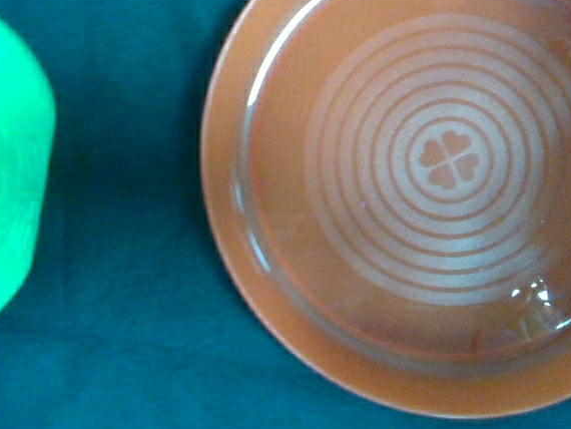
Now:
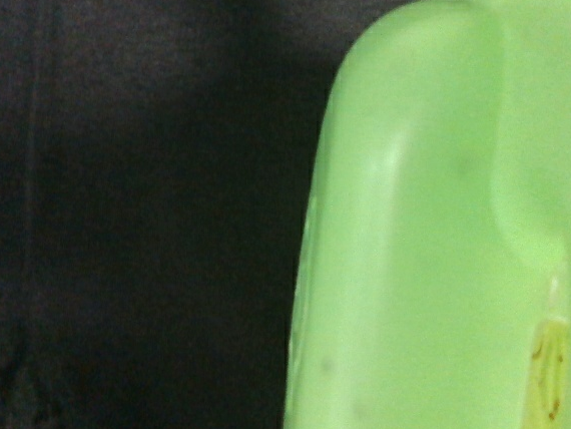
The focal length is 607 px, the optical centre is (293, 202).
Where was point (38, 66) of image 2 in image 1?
out of view
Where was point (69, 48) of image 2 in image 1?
out of view
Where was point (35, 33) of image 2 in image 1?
out of view
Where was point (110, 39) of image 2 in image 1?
out of view
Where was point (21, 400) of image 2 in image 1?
out of view
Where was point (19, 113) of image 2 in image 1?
out of view
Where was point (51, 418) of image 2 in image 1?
out of view
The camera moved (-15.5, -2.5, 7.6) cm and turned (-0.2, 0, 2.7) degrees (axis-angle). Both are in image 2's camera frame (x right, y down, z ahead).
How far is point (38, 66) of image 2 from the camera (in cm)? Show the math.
In image 1: out of view, so can't triangulate
Depth ≈ 16.2 cm
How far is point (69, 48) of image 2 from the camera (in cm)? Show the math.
In image 1: out of view, so can't triangulate
Depth ≈ 16.2 cm
